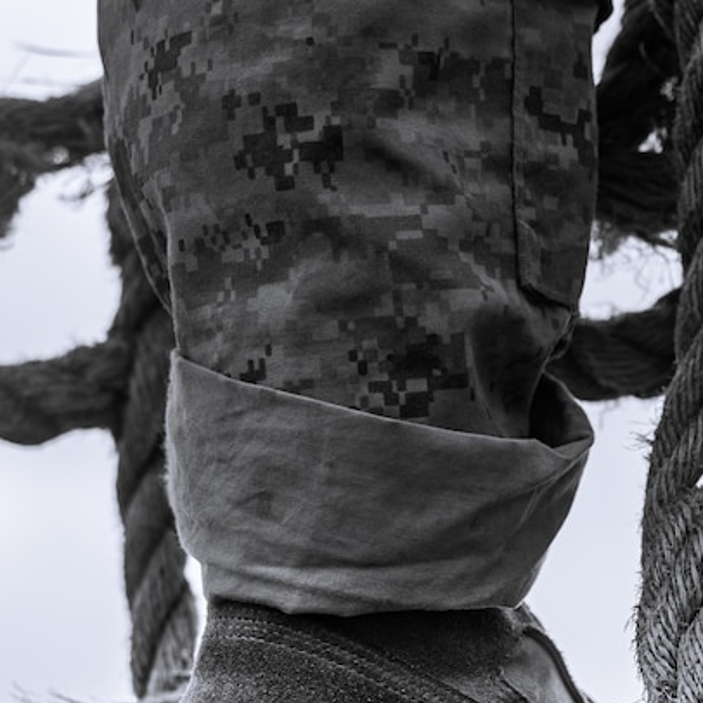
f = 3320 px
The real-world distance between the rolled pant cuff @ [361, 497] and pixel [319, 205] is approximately 12 centimeters.
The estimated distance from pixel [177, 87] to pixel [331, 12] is 7 centimeters.
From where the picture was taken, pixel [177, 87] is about 133 centimeters away.
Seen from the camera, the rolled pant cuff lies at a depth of 132 centimeters.
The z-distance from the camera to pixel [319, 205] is 131 centimeters.
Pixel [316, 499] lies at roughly 132 centimeters from the camera.
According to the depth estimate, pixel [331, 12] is 130 centimeters from the camera.
